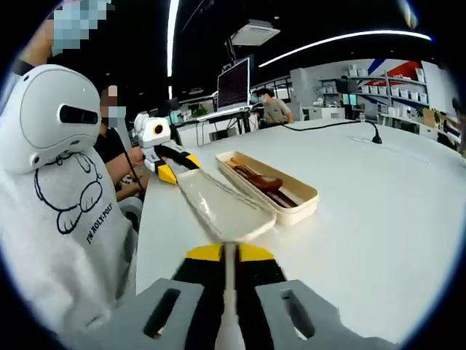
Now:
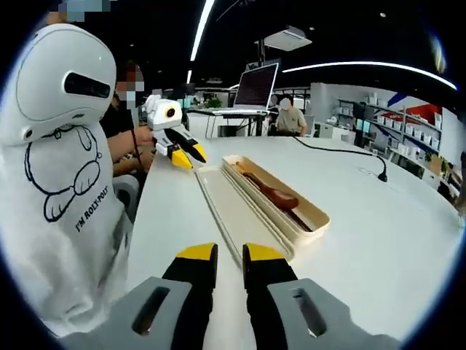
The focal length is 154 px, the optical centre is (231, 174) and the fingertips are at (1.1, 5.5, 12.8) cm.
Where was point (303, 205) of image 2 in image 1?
[289, 184]
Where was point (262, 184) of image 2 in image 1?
[251, 173]
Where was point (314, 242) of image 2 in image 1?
[307, 217]
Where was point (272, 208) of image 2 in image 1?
[258, 194]
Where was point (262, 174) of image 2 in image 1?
[253, 164]
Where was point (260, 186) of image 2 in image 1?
[248, 175]
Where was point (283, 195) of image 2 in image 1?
[270, 178]
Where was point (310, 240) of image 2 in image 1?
[302, 216]
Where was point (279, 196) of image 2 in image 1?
[266, 180]
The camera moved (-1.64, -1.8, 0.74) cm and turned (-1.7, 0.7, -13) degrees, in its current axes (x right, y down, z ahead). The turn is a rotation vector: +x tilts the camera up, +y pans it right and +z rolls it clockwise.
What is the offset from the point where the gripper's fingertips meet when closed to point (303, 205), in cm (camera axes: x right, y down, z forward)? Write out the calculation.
Same point in image 1: (289, 184)
Lens distortion: too large to triangulate
Depth by eye ≈ 17.9 cm
Right of the camera ≈ 9.2 cm
Down from the camera ≈ 4.0 cm
Offset = (right, down, depth) − fingertips = (9.2, 4.0, 17.9) − (1.1, 5.5, 12.8) = (8.1, -1.5, 5.1) cm
Between the fingers? no
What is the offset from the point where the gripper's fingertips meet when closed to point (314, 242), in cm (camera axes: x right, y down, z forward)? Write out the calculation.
Same point in image 1: (307, 217)
Lens distortion: too large to triangulate
Depth by eye ≈ 14.0 cm
Right of the camera ≈ 9.3 cm
Down from the camera ≈ 7.5 cm
Offset = (right, down, depth) − fingertips = (9.3, 7.5, 14.0) − (1.1, 5.5, 12.8) = (8.2, 2.0, 1.2) cm
Between the fingers? no
